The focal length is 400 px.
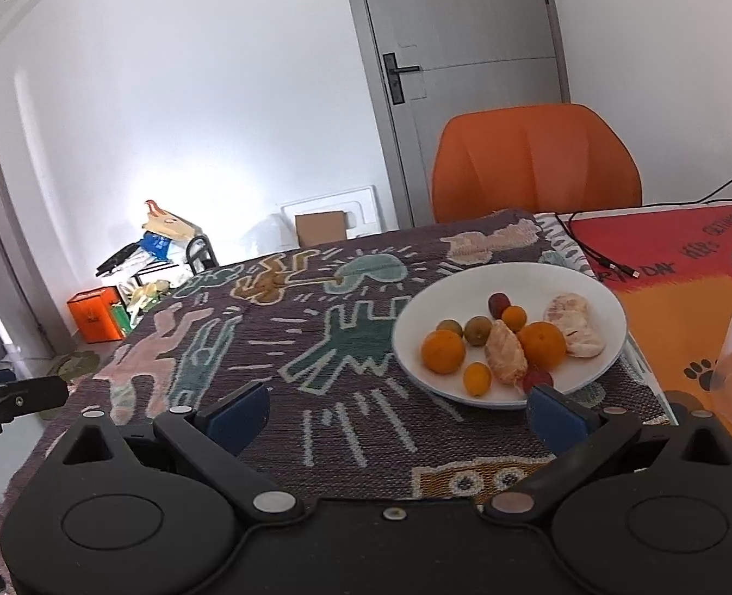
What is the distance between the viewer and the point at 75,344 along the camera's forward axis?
2.388 meters

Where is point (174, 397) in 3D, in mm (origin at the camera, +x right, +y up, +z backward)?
(-217, -112, -412)

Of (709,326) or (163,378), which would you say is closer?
(709,326)

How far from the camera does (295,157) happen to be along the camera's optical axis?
71.53 inches

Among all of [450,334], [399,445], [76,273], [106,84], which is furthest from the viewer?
[76,273]

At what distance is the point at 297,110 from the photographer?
1.706 m

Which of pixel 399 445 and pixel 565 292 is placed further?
pixel 565 292

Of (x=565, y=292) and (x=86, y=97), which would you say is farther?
(x=86, y=97)

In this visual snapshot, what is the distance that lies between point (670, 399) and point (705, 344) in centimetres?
9.1

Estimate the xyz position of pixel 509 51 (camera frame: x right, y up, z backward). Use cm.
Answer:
(61.1, 108.1, -146.1)

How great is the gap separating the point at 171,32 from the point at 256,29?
1.579 ft

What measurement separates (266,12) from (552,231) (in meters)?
1.690

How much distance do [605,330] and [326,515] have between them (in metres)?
0.330

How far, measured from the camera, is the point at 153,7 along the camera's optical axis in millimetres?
1457

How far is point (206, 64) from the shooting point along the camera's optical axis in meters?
1.616

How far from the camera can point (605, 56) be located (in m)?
1.062

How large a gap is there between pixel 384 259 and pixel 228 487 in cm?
53.0

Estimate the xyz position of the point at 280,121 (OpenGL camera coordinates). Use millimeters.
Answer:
(-409, 815, -1735)

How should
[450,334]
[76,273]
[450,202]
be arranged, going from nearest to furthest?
[450,334] → [450,202] → [76,273]

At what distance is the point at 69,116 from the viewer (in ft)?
5.773

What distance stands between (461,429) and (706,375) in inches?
8.99

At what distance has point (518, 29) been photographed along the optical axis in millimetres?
1403

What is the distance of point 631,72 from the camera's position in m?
0.939
